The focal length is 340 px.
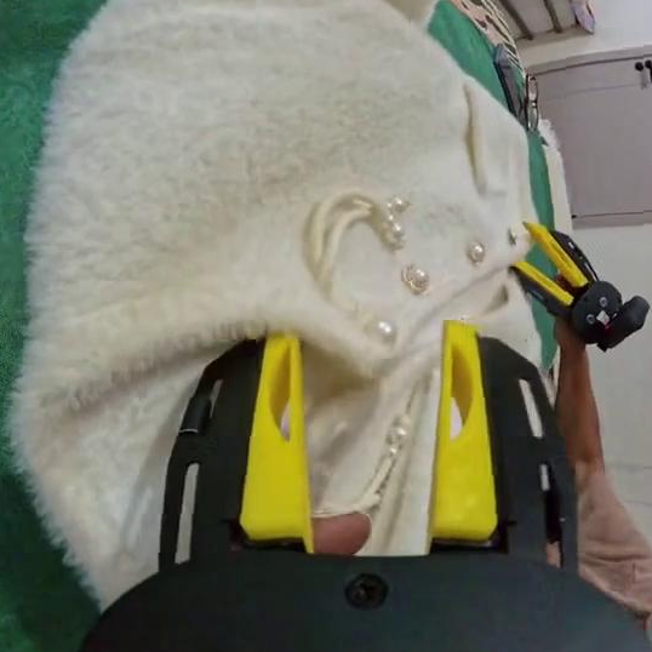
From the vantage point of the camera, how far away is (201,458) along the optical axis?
79 mm

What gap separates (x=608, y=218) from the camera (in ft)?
5.517

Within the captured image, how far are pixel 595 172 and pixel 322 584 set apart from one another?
2583 mm

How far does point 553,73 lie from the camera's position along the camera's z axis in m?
1.532

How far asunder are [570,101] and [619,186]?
0.656 m

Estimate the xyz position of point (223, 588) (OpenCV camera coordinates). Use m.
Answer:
(-0.019, 0.044, 0.047)

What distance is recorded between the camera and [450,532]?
0.059m

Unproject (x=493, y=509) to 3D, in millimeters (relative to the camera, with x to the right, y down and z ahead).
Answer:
(35, 40, 60)

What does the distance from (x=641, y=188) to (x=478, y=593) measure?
2.598 meters

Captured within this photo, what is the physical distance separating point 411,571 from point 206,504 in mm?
47

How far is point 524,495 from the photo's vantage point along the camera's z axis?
6.1 centimetres

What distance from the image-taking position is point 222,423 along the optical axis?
8.8cm

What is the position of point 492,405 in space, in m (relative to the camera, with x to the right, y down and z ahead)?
(0.044, 0.021, 0.083)

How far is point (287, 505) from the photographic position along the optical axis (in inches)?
2.68

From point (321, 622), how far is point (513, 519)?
4.4cm

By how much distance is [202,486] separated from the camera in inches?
2.87

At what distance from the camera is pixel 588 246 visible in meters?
1.805
